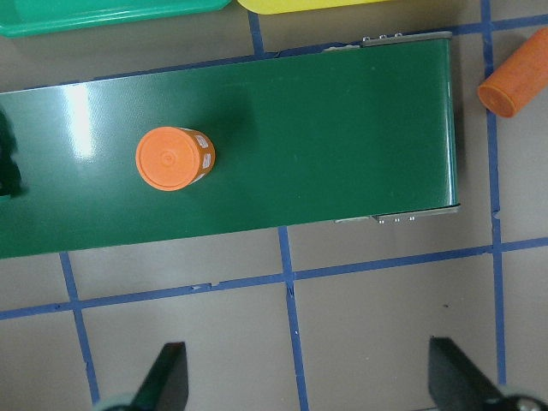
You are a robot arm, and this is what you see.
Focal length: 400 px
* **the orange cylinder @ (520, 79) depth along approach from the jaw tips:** 239 mm.
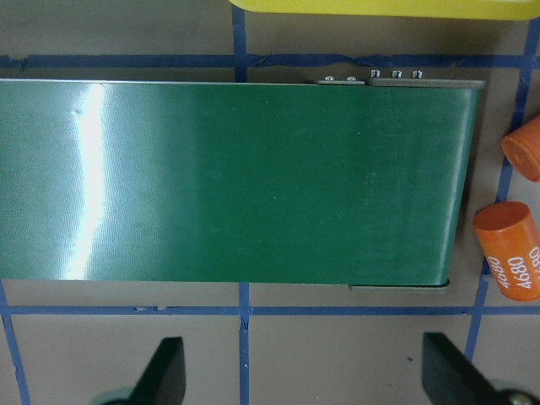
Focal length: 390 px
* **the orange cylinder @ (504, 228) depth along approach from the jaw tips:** 171 mm.
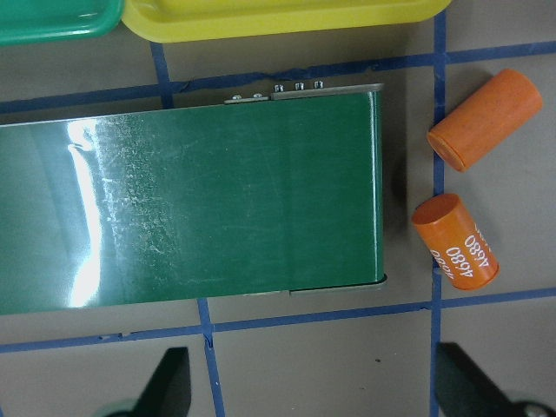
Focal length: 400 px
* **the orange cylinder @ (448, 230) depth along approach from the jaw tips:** 189 mm.
